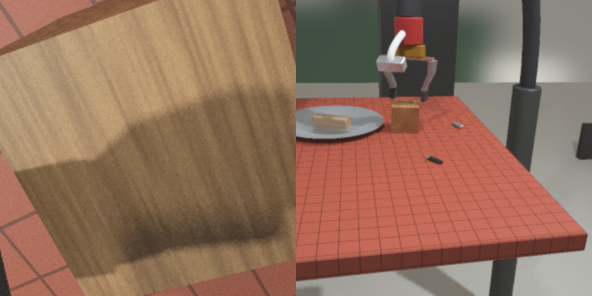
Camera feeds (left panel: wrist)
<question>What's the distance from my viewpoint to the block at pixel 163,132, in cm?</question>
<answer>8.7 centimetres</answer>
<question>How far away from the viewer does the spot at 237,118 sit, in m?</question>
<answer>0.083 metres</answer>
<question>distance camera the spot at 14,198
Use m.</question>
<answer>0.171 metres</answer>
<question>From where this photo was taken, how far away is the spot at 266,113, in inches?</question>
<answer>3.2 inches</answer>
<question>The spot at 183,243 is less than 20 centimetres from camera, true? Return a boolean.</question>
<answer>True</answer>
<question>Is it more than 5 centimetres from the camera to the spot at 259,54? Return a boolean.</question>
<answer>True</answer>
